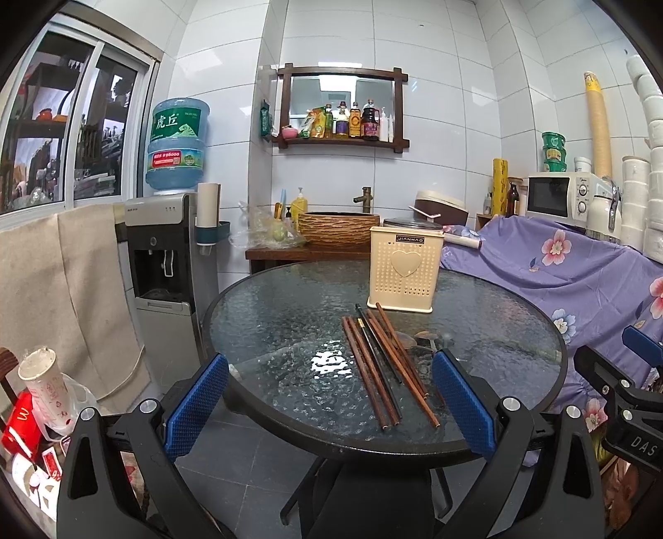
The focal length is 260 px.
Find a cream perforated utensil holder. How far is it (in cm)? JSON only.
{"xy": [404, 255], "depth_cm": 45.5}
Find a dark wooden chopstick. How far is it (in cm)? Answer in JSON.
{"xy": [378, 380], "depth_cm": 28.4}
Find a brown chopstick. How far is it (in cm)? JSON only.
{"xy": [378, 330], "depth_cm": 40.2}
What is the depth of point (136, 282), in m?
0.834
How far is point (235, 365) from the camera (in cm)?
30.8
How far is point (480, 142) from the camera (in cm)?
126.3
